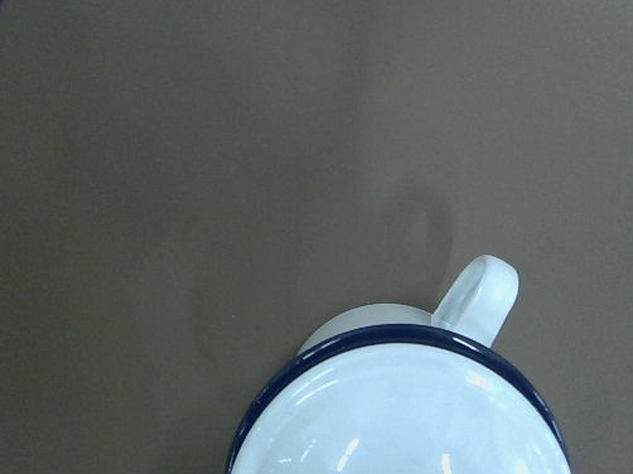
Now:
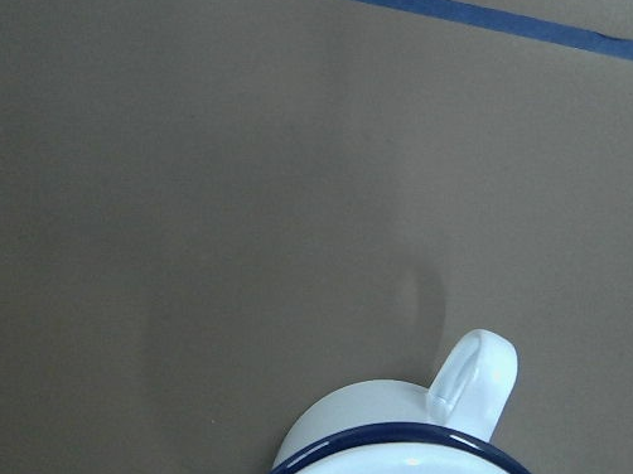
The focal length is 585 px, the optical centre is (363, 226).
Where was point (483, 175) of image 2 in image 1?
[496, 106]
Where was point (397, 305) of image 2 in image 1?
[408, 224]
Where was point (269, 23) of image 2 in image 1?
out of view
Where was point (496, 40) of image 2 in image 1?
out of view
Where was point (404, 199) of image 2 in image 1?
[419, 125]
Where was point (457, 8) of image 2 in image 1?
out of view
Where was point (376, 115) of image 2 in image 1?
[397, 44]
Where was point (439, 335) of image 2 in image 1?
[446, 254]
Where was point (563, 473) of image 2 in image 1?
[554, 387]
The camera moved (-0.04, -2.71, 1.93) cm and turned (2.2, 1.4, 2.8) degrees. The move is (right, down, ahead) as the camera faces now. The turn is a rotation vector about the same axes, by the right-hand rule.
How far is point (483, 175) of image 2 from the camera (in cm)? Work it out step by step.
Same point in image 1: (496, 106)
Lens distortion: small
With the camera's turn undone = (496, 106) rotated by (-2.2, -1.4, -2.8) degrees = (475, 124)
Disparity in y = 124 − 175 = -51 px
Pixels from centre = 124 − 226 = -102 px
Depth = (focal length × move down − pixels from centre × move ahead) / disparity = (585 × (-2.71) − (-102) × 1.93) / (-51) = (-1585.35 − (-196.86)) / (-51) = -1388.49 / (-51) = 27.2 cm
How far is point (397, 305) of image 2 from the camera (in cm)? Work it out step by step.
Same point in image 1: (408, 224)
Lens distortion: small
With the camera's turn undone = (408, 224) rotated by (-2.2, -1.4, -2.8) degrees = (394, 245)
Disparity in y = 245 − 305 = -60 px
Pixels from centre = 245 − 226 = 19 px
Depth = (focal length × move down − pixels from centre × move ahead) / disparity = (585 × (-2.71) − 19 × 1.93) / (-60) = (-1585.35 − 36.67) / (-60) = -1622.02 / (-60) = 27.0 cm
